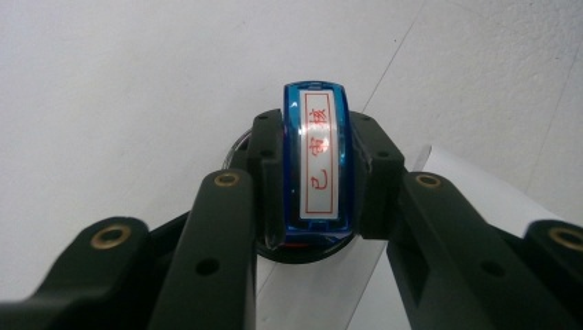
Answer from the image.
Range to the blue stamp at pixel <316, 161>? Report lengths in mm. about 98 millimetres
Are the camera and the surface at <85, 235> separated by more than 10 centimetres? no
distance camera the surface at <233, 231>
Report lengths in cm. about 6.2 centimetres
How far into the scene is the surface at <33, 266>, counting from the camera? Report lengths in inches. about 5.3 inches
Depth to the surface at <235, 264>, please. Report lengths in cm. about 5.4 centimetres
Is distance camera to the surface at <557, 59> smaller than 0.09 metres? no
